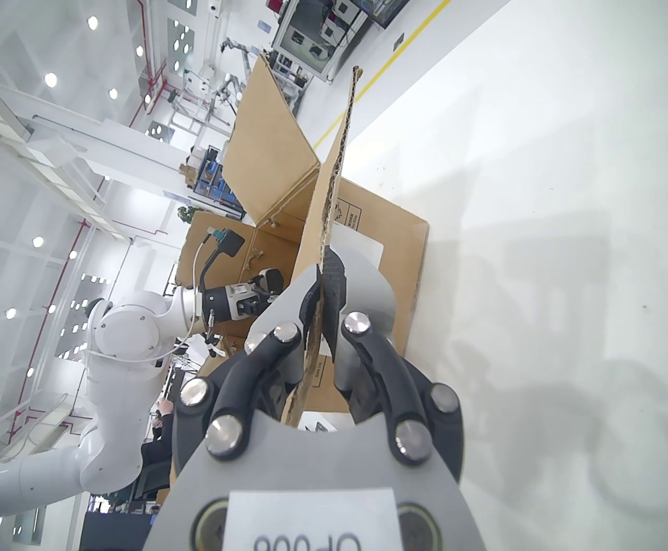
What's the distance from my viewpoint to the spot at pixel (223, 110)? Reply in plain English. Measured from the camera, the spot at pixel (223, 110) is 537.2cm away.
Is it the spot at pixel (464, 321) or the spot at pixel (109, 324) that's farther from the camera? Reply in plain English. Of the spot at pixel (464, 321) and the spot at pixel (109, 324), the camera is farther from the spot at pixel (109, 324).
How far off is the spot at pixel (223, 110) from the spot at pixel (109, 324)? Reply in plain English. Straight-line distance, the spot at pixel (109, 324) to the spot at pixel (223, 110): 646.8cm.
Estimate the distance that separates the spot at pixel (504, 141) and the spot at pixel (514, 478). Reply in plain English. Measured in 3D, the distance from the spot at pixel (504, 141) to the spot at pixel (514, 478) is 29.7cm.
how about the spot at pixel (382, 102), is it farther than 90cm from the camera
Write 1 for yes and 0 for no. 1
